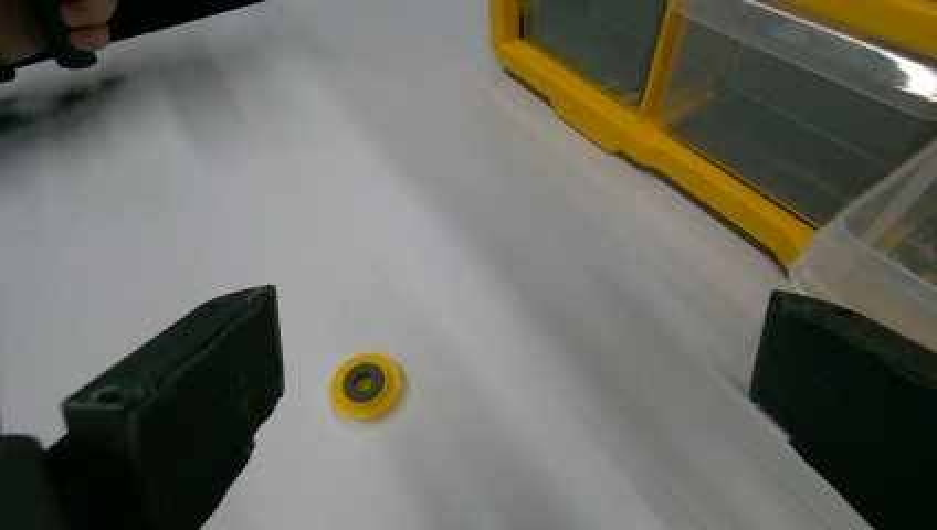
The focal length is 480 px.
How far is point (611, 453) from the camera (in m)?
0.19
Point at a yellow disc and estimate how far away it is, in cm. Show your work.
Pixel: (365, 380)
Opposite edges: (332, 386), (401, 386)
Apparent span = 401 - 332 = 69 px
Real span ≈ 3.0 cm
Depth = focal length × real span / apparent span = 480 × 3.0 / 69 = 20.9 cm
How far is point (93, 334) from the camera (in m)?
0.23
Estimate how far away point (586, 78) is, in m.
0.30
